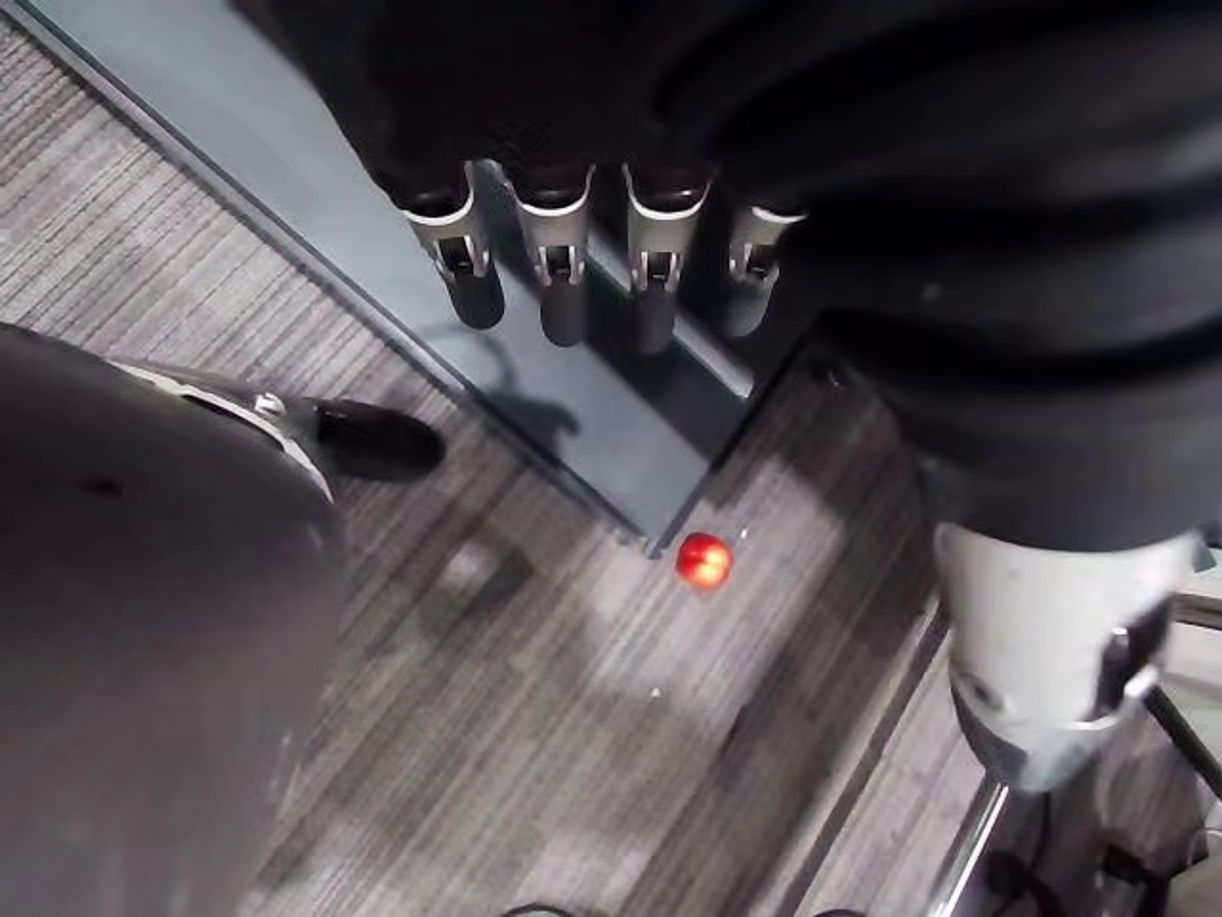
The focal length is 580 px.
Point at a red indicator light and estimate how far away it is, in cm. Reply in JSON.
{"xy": [707, 558], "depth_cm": 61.5}
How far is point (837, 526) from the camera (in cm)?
73.2
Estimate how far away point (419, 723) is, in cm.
55.8
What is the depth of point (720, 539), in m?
0.629
